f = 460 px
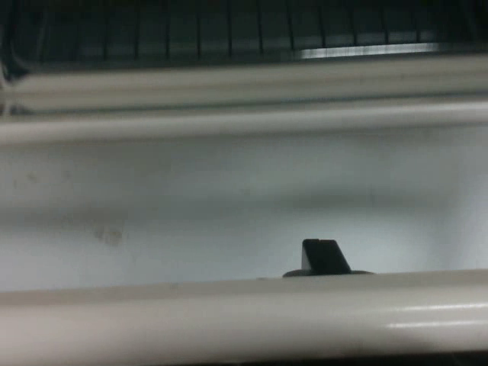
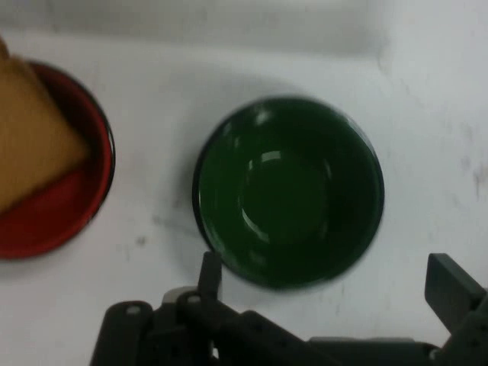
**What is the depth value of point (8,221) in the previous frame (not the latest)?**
0.327 metres

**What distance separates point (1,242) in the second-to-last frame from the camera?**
0.321 metres

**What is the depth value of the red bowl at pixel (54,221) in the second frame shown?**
0.410 metres

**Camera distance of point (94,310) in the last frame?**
0.423 metres

